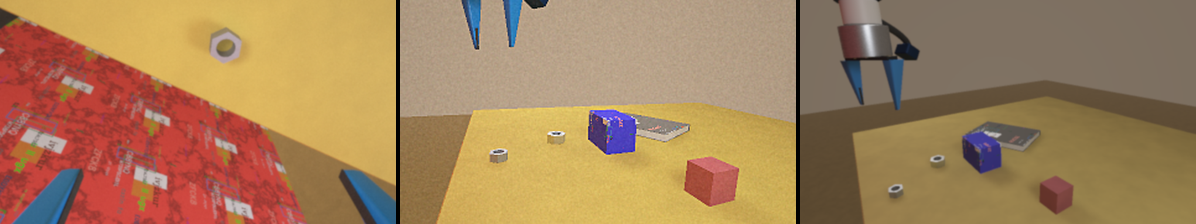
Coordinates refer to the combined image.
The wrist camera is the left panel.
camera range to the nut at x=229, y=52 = 27 centimeters.
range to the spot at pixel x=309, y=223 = 179 centimeters.
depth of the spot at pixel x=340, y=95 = 31 centimeters.
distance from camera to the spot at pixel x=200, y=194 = 56 centimeters.
